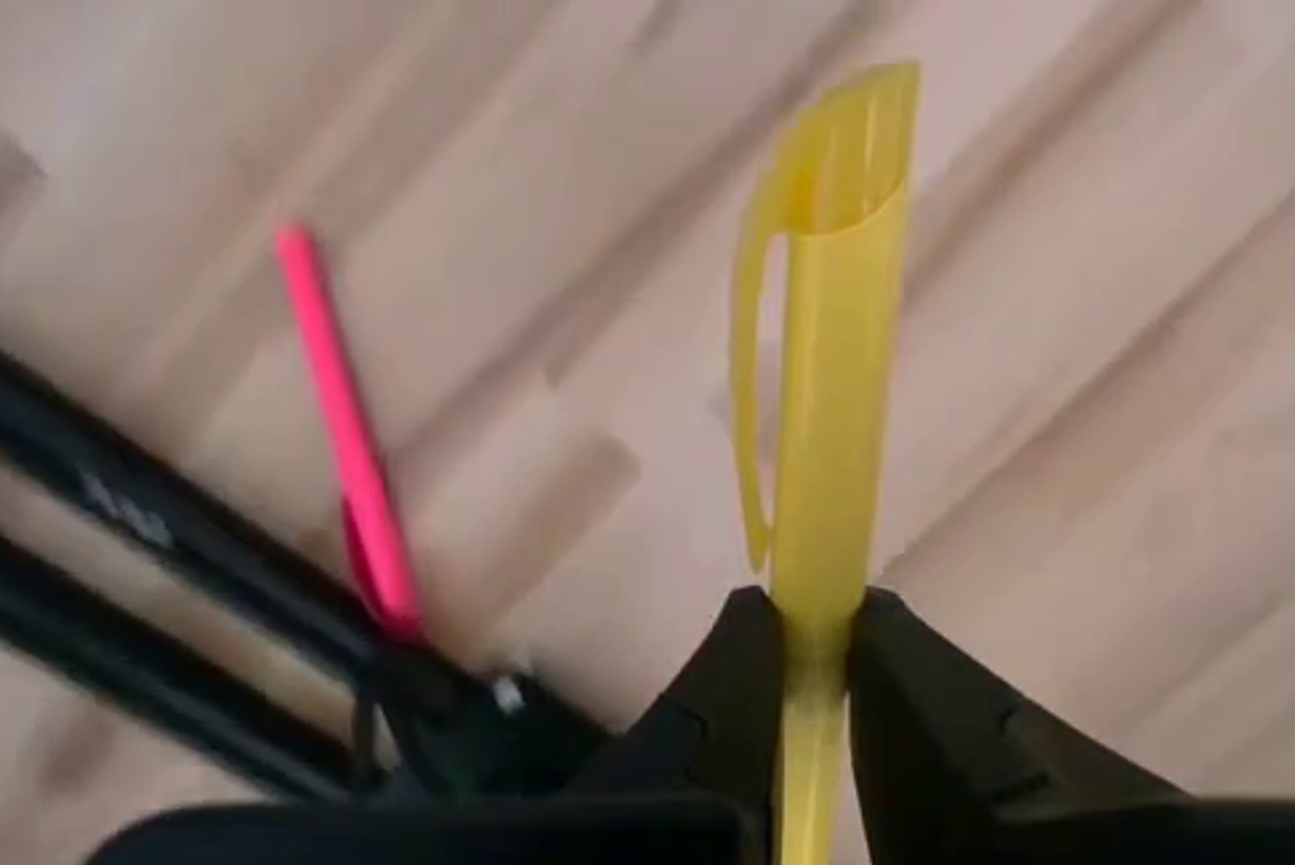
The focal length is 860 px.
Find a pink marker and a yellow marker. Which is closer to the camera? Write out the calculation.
Pink marker: pixel (376, 546), depth ≈ 28.8 cm
Yellow marker: pixel (830, 190), depth ≈ 8.1 cm
Depths: 8.1 < 28.8
Closer: yellow marker
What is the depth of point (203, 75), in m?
0.24
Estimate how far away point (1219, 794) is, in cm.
38.7
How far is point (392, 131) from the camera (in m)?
0.25
